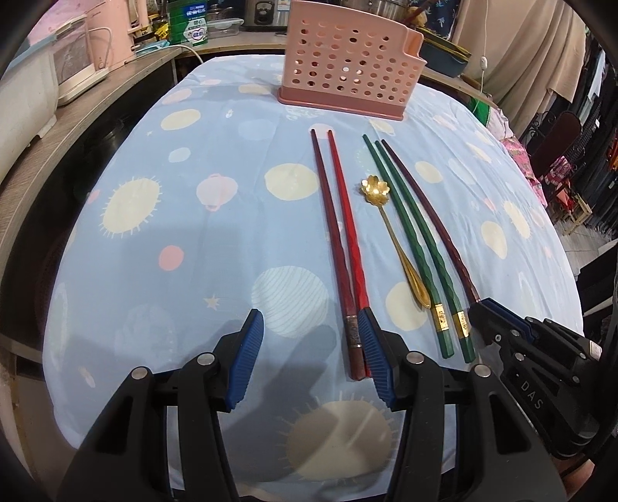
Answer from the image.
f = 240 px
Q1. In this picture, how far from the camera is pixel column 167, row 272?
A1. 5.5 inches

Q2. I want to know how far pixel column 311, row 224 is from pixel column 277, row 362.
A2. 3.9 inches

Q3. Work out which of pixel column 299, row 367 and pixel column 219, row 201 is closer to the camera.
A3. pixel column 299, row 367

Q4. Find the distance between pixel column 235, row 224 and the camera.
A4. 6.5 inches

Q5. depth from camera for pixel column 311, row 224
A5. 6.8 inches

Q6. depth of pixel column 340, row 440
A6. 4.1 inches

Q7. What's the camera's distance to pixel column 277, row 362?
A7. 4.9 inches

Q8. So how far is pixel column 299, row 367 from pixel column 235, row 224?
A8. 4.2 inches

